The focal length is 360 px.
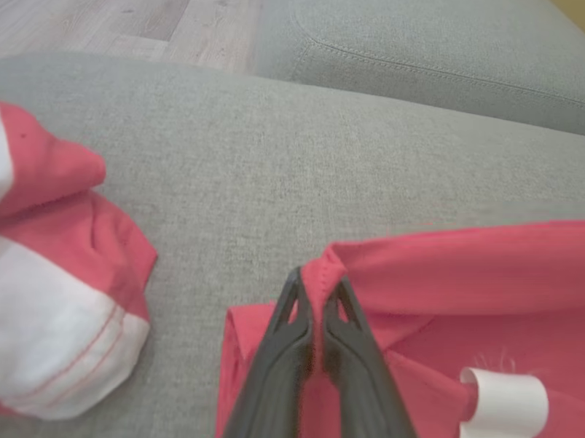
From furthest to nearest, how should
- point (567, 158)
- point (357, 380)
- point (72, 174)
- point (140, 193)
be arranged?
1. point (567, 158)
2. point (140, 193)
3. point (72, 174)
4. point (357, 380)

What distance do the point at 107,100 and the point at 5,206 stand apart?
13.0cm

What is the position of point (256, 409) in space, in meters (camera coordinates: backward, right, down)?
(-0.059, -0.006, 0.033)

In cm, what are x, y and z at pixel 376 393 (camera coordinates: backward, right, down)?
(-6.2, 1.5, 3.2)

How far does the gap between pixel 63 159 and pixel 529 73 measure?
0.515 meters

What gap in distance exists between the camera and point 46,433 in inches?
4.12

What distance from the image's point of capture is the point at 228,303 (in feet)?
0.455

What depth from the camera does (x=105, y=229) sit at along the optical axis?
13.5cm

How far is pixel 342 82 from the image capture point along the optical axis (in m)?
0.417

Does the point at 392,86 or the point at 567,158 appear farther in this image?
the point at 392,86

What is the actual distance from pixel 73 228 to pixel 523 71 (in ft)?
1.691

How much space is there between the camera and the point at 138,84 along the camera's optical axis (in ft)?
0.798

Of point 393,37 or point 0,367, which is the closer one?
point 0,367

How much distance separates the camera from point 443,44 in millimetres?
430

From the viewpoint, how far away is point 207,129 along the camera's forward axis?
21.3 centimetres

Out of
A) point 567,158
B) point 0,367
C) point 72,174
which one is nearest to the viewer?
point 0,367

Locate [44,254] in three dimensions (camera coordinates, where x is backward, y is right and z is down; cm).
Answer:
(-11.5, -7.8, 1.1)

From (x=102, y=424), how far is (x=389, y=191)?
0.531 feet

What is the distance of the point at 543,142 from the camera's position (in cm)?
27.0

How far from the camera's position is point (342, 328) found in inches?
3.10

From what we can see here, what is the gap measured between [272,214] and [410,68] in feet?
1.099

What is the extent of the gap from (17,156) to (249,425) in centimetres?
12.0

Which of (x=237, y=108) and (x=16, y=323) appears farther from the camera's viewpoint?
(x=237, y=108)
